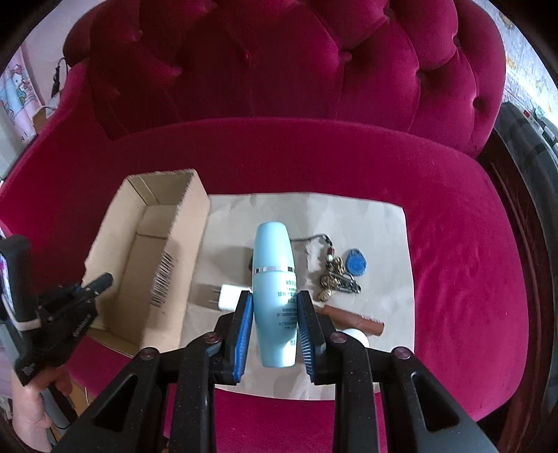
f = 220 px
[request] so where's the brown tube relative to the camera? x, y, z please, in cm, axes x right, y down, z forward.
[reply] (8.2, 8.3, 20.1)
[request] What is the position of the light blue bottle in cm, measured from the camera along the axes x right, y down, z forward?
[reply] (-0.1, 1.8, 11.5)
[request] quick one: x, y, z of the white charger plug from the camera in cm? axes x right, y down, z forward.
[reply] (-4.8, 5.5, 20.8)
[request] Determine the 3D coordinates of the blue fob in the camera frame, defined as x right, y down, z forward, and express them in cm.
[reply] (9.4, 2.5, 23.8)
